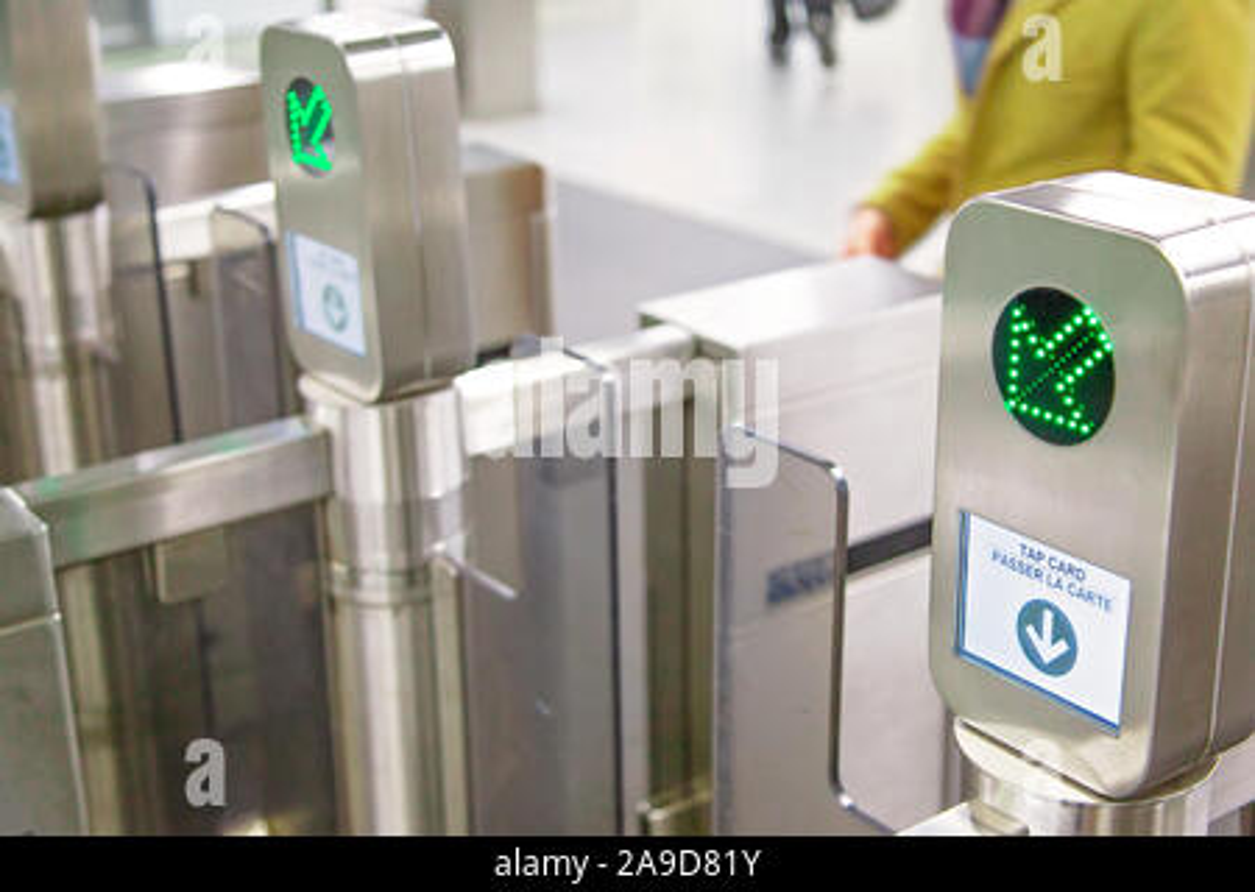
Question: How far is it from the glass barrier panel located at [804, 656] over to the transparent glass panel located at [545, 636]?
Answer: ~1.1 ft

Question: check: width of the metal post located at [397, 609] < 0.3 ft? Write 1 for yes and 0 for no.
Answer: 0

